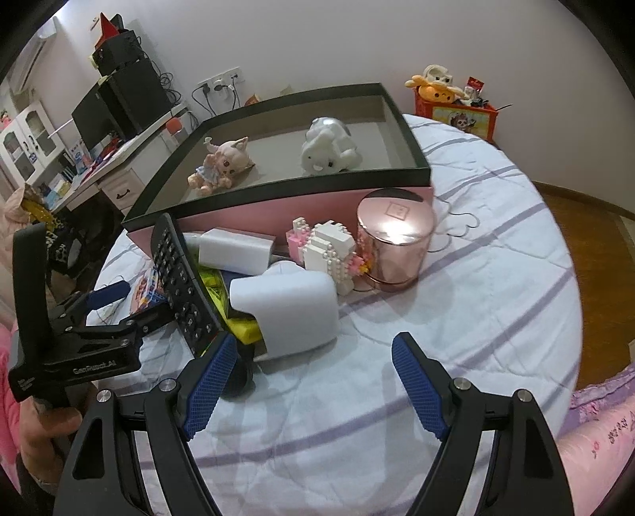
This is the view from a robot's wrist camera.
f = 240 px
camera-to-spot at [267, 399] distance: 13.1cm
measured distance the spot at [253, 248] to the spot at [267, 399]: 9.7cm
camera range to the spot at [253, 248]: 15.8cm
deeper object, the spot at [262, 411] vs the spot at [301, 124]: The spot at [301, 124]
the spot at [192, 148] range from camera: 29.5cm
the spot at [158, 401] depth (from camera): 6.2cm
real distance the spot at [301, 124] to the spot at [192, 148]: 16.4cm
